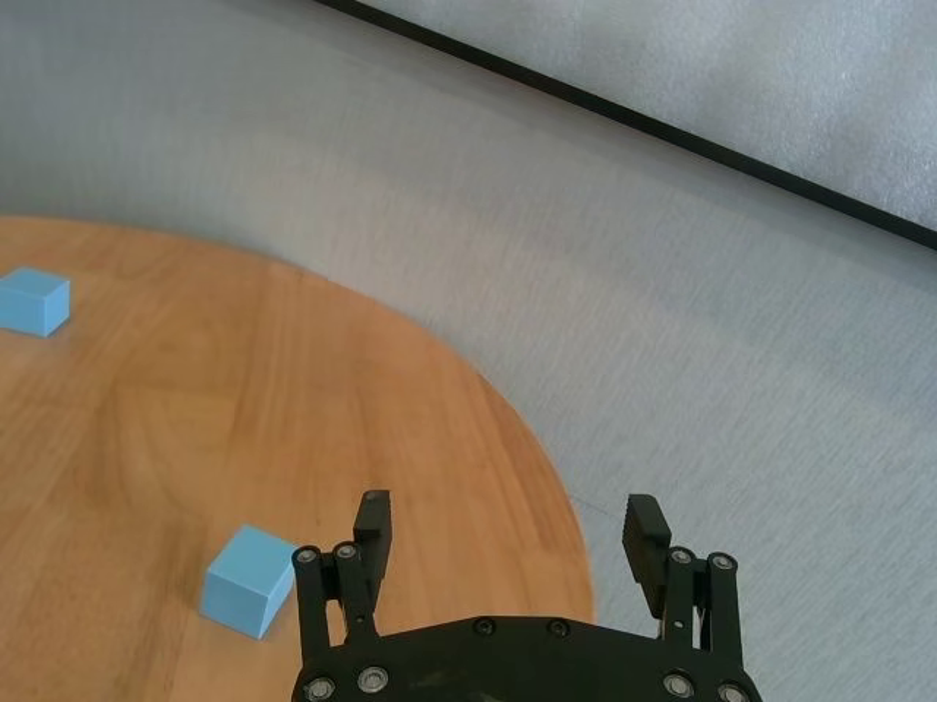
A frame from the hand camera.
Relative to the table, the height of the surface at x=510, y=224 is 12.4 centimeters.
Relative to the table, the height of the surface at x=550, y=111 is 22.4 centimeters.
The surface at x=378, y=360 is 0.0 centimeters above the table.
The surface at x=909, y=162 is 28.1 centimeters above the table.
